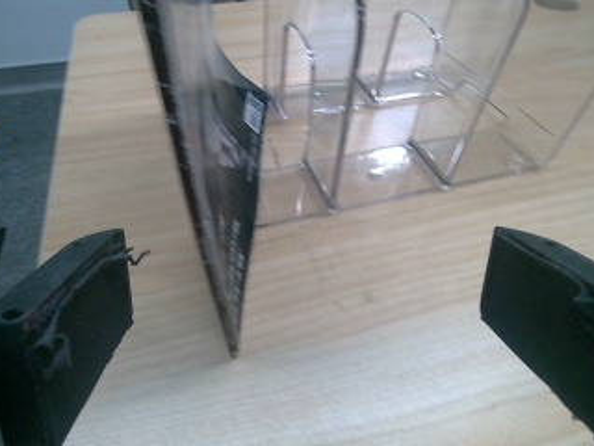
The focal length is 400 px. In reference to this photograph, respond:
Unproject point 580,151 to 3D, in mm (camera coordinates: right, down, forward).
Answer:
(203, -52, 306)

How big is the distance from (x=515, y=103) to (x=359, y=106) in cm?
12.8

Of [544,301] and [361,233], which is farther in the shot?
[361,233]

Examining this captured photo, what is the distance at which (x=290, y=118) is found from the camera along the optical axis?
0.311 m

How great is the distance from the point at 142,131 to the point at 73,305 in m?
0.248

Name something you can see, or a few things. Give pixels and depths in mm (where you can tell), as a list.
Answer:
- magazine (225, 186)
- organizer (407, 112): 327 mm

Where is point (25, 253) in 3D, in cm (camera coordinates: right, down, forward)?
(-66.4, 7.5, 92.4)

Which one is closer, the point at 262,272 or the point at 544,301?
the point at 544,301

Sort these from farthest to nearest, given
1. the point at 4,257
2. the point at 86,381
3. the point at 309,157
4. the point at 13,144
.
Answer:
the point at 13,144, the point at 4,257, the point at 309,157, the point at 86,381

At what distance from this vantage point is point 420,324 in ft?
0.670

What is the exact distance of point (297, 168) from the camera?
27.3 cm

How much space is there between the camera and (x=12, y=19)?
1.243m

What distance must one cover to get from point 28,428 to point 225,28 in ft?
1.389

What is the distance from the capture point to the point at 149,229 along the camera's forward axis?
23.0 centimetres

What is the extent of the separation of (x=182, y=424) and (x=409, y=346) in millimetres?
108

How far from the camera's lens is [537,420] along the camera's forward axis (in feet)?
0.585

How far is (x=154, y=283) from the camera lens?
207 millimetres

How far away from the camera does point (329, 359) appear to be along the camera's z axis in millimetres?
188
